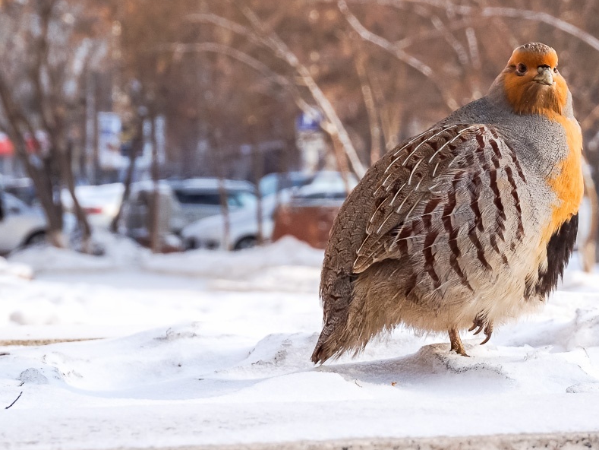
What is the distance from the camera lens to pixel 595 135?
1847cm

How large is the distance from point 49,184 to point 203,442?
1955 cm

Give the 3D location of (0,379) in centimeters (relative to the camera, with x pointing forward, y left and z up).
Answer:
(366, 98, -51)

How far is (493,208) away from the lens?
3.35 meters

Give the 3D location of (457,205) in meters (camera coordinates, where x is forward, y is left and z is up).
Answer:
(3.35, -0.49, 0.06)

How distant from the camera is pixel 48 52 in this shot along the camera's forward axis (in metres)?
21.5

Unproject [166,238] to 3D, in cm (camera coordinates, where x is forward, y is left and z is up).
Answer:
(2550, 307, -31)

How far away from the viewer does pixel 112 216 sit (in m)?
28.3

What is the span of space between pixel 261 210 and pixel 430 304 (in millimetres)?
20948

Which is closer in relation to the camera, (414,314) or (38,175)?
(414,314)

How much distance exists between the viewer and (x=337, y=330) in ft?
11.7

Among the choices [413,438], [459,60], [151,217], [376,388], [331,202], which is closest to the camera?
[413,438]

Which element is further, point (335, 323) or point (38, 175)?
point (38, 175)

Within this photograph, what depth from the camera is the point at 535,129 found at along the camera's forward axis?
3.52 meters

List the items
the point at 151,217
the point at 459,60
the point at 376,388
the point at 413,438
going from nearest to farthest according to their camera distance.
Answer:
1. the point at 413,438
2. the point at 376,388
3. the point at 459,60
4. the point at 151,217

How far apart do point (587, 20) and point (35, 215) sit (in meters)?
14.0

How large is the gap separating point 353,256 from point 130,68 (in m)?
19.1

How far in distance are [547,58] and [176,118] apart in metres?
21.7

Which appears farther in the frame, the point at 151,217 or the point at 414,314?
the point at 151,217

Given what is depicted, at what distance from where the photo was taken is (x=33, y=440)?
262cm

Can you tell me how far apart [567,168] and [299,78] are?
53.0 feet

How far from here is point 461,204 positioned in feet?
11.0

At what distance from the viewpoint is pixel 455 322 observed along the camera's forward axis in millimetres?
3512
